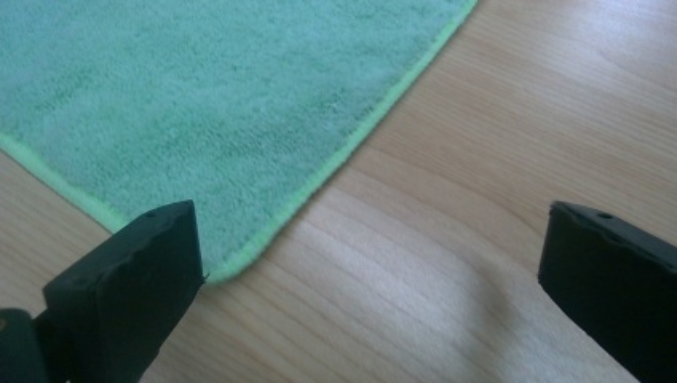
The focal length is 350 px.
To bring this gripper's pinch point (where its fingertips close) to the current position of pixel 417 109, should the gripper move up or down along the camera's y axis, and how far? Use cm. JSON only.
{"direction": "up", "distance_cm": 4.1}

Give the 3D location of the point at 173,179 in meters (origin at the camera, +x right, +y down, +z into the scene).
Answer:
(-0.062, -0.004, 0.131)

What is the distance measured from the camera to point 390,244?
0.389ft

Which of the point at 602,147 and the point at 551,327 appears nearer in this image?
the point at 551,327

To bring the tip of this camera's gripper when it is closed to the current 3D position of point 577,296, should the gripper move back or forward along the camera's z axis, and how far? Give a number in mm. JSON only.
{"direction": "back", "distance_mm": 38}

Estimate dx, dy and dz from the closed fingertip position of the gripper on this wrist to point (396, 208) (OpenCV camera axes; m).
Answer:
(0.012, 0.000, 0.012)

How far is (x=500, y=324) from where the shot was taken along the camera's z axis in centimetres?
10.7

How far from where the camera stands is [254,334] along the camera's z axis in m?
0.11

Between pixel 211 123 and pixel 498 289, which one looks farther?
pixel 211 123

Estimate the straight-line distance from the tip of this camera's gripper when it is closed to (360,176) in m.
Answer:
0.02

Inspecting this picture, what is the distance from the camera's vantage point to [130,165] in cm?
13.4

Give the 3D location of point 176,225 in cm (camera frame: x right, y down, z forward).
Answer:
(-3.5, 0.7, 7.4)

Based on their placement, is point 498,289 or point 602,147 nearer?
point 498,289

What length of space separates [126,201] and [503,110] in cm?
15.2

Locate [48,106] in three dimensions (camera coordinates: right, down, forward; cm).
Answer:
(-12.4, -3.7, 14.8)

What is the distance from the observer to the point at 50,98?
15.0 cm

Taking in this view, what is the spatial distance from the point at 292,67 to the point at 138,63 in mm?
72

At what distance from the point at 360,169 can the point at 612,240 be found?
81 millimetres

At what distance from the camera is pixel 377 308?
0.358 ft

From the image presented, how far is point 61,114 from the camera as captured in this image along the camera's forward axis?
0.478 ft

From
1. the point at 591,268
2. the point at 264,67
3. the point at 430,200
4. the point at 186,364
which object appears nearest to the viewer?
the point at 591,268

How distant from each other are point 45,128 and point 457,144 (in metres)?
0.17

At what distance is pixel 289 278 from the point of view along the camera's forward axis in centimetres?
11.4

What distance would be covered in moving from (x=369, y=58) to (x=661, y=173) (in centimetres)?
12.3

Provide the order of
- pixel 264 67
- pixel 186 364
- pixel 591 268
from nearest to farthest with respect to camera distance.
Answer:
1. pixel 591 268
2. pixel 186 364
3. pixel 264 67

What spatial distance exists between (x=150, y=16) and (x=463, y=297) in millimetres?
193

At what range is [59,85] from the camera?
0.15 meters
